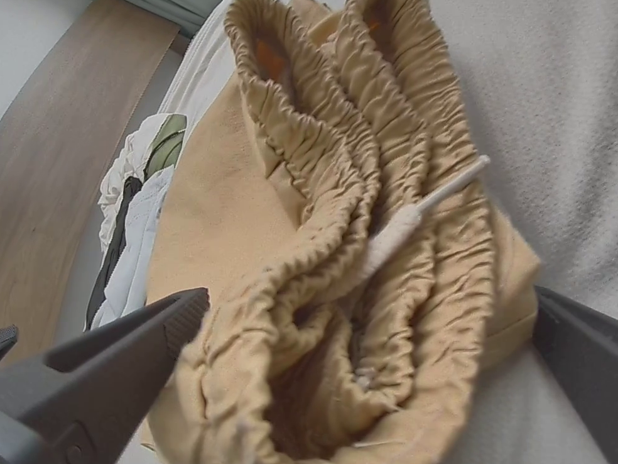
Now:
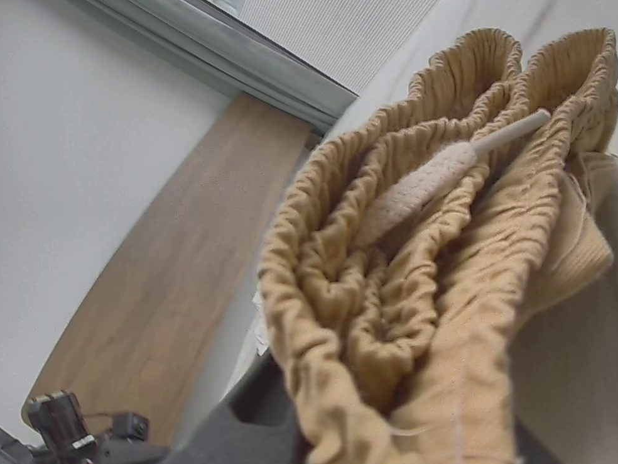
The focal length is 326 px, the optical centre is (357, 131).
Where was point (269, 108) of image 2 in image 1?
[134, 9]
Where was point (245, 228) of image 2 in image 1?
[104, 136]
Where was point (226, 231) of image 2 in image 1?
[83, 139]
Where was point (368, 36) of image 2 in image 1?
out of view
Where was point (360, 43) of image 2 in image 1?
out of view
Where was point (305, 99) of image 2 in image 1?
out of view
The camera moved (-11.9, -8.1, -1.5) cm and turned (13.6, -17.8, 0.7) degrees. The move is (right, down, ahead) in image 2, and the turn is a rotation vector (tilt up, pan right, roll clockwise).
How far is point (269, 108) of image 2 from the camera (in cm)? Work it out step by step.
Match in image 1: (134, 9)
Lens distortion: too large to triangulate
Depth: about 150.7 cm
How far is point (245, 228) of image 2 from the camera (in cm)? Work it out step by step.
Match in image 1: (104, 136)
Lens distortion: too large to triangulate
Depth: about 110.2 cm
